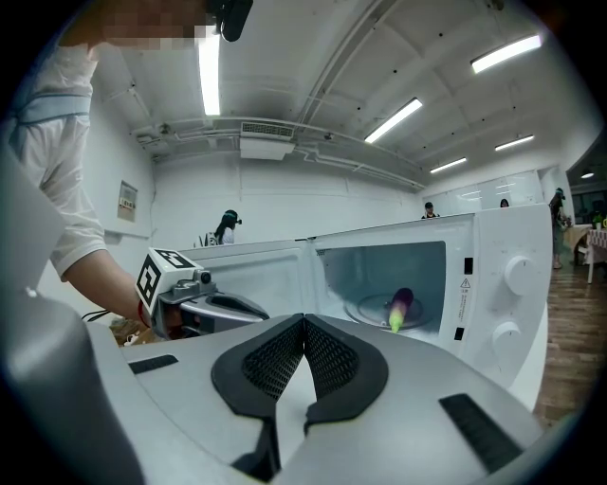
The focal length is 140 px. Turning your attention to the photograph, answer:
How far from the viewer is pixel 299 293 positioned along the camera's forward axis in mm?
356

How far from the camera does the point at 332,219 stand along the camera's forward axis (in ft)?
10.574

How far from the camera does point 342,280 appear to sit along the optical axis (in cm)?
45.9

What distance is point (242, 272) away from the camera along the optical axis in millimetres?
288

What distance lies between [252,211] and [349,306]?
8.449 feet

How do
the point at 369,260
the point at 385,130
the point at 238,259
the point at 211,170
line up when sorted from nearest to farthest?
the point at 238,259
the point at 369,260
the point at 385,130
the point at 211,170

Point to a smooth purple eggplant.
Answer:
(402, 305)

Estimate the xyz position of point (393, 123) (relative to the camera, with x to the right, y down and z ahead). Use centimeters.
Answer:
(141.5, -190.7, 167.4)

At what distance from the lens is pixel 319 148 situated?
2931 millimetres

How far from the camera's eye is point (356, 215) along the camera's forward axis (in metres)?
3.500

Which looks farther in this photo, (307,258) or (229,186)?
(229,186)

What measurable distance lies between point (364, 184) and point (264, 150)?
9.242 feet

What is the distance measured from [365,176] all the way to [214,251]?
4.434 meters

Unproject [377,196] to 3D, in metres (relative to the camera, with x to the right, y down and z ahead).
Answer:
(2.144, -1.370, 3.869)

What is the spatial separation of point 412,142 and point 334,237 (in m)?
5.182

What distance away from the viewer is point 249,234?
254.4cm

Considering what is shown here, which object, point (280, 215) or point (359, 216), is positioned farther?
point (359, 216)

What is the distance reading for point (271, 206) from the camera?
2719 mm
